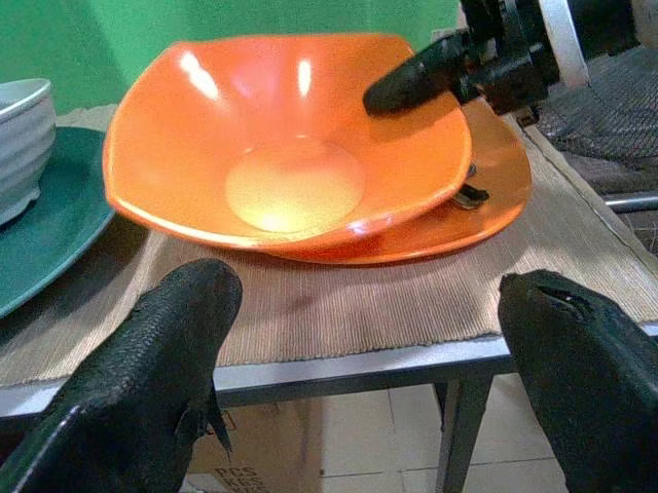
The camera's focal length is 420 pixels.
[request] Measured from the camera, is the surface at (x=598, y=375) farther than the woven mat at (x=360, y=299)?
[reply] no
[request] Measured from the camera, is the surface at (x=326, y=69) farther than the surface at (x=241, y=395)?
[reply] yes
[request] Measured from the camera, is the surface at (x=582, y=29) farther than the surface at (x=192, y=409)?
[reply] yes
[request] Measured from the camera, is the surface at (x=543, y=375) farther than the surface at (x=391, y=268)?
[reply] no
